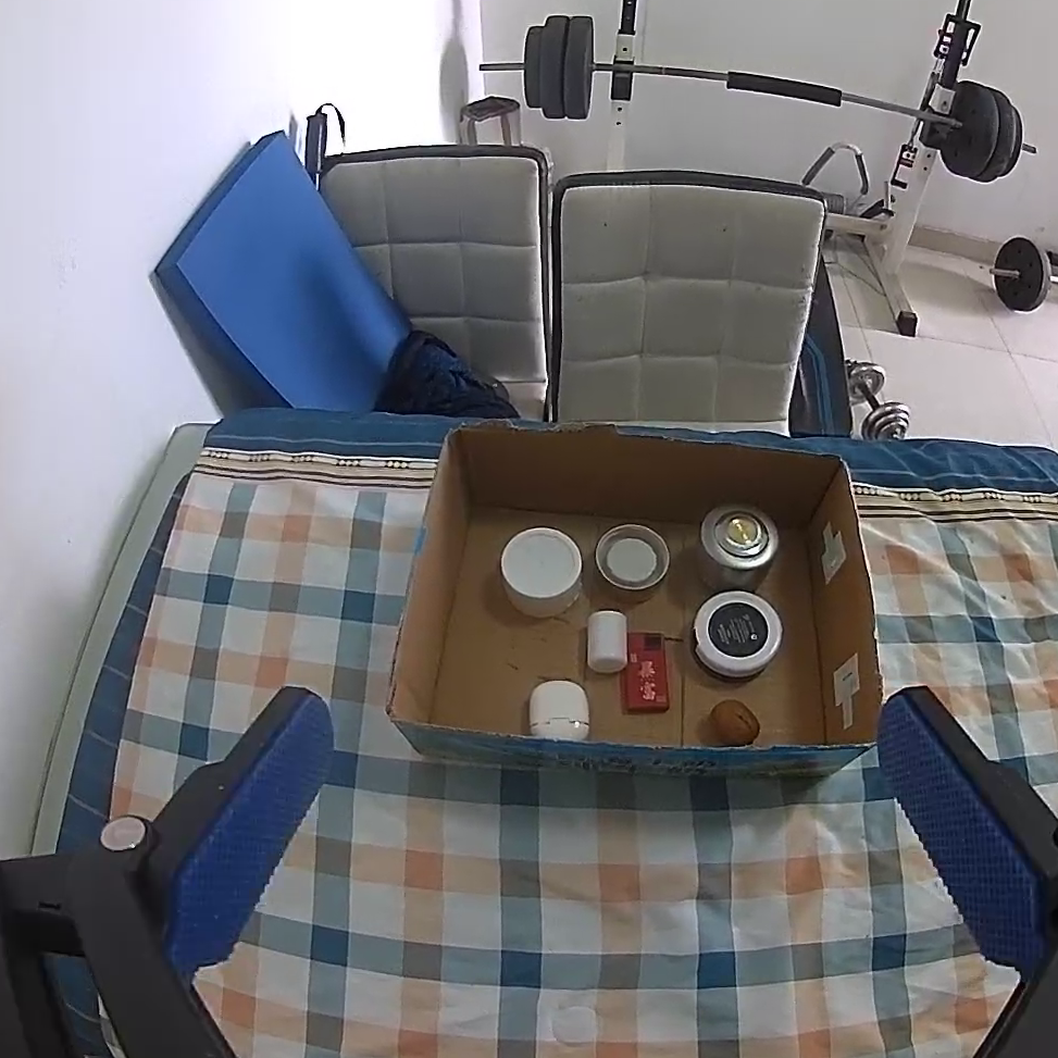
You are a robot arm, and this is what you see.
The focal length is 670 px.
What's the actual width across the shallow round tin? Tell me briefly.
It's about 2.5in across.
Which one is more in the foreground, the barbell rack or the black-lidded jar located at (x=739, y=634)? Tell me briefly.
The black-lidded jar is closer to the camera.
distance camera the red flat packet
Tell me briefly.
The camera is 20.6in from the red flat packet.
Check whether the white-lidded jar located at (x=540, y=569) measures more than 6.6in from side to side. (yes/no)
no
